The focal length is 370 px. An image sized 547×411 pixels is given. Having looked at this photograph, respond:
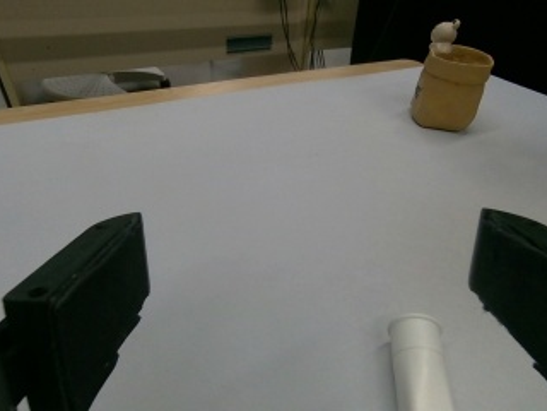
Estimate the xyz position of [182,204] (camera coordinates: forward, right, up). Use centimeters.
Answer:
(28.5, -7.0, 0.1)

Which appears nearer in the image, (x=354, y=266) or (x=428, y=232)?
(x=354, y=266)

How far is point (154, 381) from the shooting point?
0.177 meters

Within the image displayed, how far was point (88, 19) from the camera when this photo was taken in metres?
1.195

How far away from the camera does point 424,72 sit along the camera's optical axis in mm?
405

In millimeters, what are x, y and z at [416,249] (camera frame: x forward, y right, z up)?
(263, 101, -31)

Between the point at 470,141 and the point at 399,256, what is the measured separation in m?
0.224

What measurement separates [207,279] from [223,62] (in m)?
1.558

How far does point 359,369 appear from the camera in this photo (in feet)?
0.621

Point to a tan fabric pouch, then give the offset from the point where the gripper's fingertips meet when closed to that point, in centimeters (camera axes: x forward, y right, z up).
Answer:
[452,84], offset (27.5, 17.8, 13.4)

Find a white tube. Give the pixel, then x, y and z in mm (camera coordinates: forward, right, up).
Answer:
(421, 363), at (171, 68, -73)

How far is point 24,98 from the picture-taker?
1.266 metres

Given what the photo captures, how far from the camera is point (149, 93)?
0.495 meters

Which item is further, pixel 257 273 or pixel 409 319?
pixel 257 273

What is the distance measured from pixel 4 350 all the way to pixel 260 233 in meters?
0.209

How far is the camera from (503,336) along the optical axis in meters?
0.210

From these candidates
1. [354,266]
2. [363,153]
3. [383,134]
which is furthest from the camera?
[383,134]

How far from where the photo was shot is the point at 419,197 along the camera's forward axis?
315 millimetres

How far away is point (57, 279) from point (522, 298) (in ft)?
0.298
